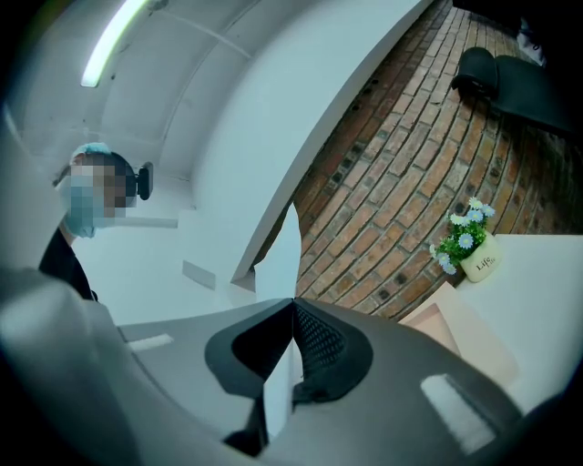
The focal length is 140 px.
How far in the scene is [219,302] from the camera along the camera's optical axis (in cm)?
71.3

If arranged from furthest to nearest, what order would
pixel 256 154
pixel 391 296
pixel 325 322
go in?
pixel 256 154 > pixel 391 296 > pixel 325 322

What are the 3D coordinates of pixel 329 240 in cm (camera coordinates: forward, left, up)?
(53.4, -13.9, -4.1)

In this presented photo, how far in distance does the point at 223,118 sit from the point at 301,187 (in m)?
1.17

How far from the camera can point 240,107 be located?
0.81 m

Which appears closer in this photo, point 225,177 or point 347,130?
point 347,130

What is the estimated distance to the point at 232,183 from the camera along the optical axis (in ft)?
2.44

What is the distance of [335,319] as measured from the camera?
2.78 inches

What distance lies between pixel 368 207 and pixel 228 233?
28.01 inches

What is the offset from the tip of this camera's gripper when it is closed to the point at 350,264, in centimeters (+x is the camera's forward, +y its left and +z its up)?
(37.0, -21.3, -7.2)

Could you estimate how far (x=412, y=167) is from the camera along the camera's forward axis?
347mm

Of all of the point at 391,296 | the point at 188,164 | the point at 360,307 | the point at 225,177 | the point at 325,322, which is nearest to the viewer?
the point at 325,322

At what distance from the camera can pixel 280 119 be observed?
525mm

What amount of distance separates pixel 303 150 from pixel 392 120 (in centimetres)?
36.7

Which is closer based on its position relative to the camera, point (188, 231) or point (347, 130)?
point (347, 130)

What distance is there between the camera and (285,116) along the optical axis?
0.50 m

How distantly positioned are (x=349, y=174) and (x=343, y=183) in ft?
0.14

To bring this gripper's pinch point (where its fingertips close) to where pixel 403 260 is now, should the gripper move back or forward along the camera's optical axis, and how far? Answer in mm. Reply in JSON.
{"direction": "forward", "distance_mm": 260}

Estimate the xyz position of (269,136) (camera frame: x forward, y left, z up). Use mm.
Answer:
(563, 115, 434)

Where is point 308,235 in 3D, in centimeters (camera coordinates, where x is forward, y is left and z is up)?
(59.6, -6.2, -2.1)

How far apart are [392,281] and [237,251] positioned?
686 millimetres

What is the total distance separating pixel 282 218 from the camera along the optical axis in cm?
68.6

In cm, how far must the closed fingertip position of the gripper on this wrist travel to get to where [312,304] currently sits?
2.5

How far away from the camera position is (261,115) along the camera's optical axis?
2.026ft

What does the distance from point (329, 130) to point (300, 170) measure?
7.93 inches

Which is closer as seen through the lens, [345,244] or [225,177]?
[345,244]

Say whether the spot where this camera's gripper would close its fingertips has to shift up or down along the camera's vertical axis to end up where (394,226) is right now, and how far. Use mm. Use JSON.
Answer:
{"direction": "up", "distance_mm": 67}
